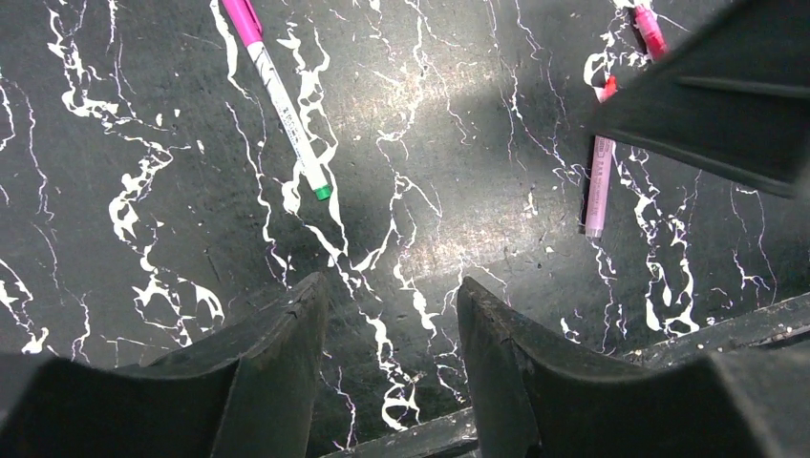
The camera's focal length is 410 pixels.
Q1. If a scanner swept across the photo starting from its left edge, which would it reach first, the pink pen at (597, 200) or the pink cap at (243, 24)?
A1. The pink cap

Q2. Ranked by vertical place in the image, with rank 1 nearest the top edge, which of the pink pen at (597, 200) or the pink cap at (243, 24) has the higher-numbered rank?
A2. The pink pen

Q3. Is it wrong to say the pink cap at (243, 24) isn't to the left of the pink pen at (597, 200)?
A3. Yes

